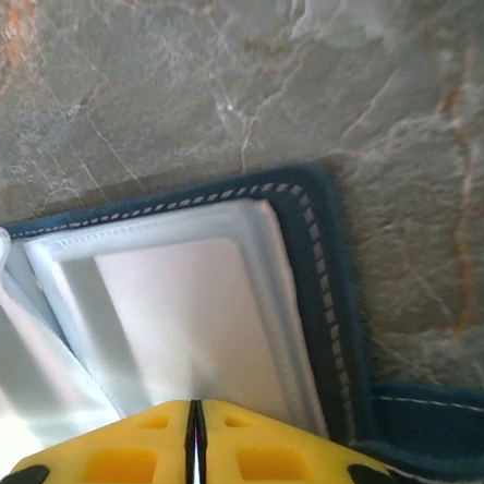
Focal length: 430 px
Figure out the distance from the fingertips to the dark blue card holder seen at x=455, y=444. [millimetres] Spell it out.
Forty-nine millimetres
